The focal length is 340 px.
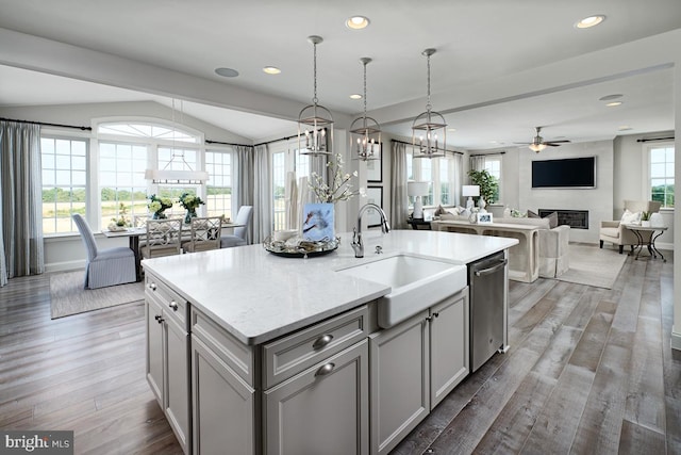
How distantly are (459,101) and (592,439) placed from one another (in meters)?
3.55

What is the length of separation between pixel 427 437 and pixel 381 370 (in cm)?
61

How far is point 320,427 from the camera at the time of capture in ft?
4.10

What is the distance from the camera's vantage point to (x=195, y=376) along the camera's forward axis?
55.6 inches

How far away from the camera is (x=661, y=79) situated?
154 inches

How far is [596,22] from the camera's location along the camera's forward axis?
2.57 m

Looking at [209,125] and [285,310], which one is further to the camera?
[209,125]

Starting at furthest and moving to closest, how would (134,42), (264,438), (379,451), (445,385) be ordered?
(134,42) → (445,385) → (379,451) → (264,438)

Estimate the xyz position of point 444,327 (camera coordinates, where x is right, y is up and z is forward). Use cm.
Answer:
(59, -57, 195)

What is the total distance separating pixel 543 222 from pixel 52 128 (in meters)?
7.85

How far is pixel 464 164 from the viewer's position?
10.0 metres

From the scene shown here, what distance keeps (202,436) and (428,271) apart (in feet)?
5.13

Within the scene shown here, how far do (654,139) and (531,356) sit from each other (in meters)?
7.67

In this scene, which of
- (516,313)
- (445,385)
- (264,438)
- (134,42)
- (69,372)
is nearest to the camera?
(264,438)

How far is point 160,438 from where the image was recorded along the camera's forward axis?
1806 mm

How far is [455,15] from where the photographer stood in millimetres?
2473

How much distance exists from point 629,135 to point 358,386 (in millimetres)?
9494

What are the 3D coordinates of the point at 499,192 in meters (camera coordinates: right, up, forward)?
(4.63, 1.02, 9.94)

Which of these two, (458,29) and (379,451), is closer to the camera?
(379,451)

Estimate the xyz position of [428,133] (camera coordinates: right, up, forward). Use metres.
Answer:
(0.73, 0.77, 2.82)

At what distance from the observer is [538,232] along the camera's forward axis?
5086 millimetres

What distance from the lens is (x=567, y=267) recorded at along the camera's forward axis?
17.9 feet

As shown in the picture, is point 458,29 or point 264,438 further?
point 458,29
